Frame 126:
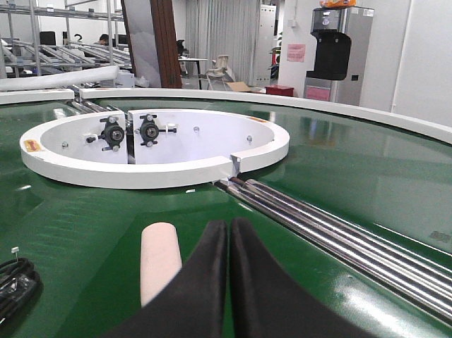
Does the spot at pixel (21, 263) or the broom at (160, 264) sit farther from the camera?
the spot at pixel (21, 263)

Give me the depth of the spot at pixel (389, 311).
~0.363 m

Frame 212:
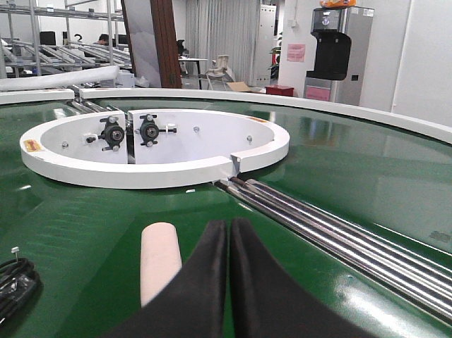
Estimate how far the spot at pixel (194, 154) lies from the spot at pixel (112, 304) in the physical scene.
~0.834 m

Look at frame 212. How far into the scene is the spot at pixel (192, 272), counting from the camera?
~0.083 m

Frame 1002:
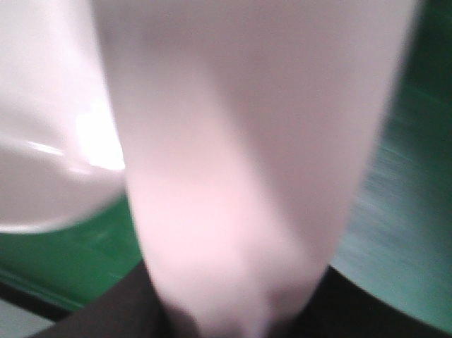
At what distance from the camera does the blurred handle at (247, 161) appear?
~0.064 m

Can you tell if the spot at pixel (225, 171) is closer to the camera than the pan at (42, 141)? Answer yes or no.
yes

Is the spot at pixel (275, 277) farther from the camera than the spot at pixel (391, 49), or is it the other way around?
the spot at pixel (391, 49)

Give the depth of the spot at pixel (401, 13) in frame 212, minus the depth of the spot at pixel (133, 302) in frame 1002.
3.339 m

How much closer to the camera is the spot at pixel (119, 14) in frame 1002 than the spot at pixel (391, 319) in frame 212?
0.281 m

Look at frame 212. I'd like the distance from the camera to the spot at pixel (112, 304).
~0.356 m

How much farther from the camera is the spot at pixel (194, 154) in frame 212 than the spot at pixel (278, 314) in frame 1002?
1.110 m

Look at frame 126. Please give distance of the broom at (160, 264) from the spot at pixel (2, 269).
~0.179 m

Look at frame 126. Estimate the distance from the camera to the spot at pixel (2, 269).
~0.368 m

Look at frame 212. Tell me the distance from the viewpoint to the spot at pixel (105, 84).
~2.030 m

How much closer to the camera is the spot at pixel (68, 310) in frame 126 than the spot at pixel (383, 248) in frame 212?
0.132 m

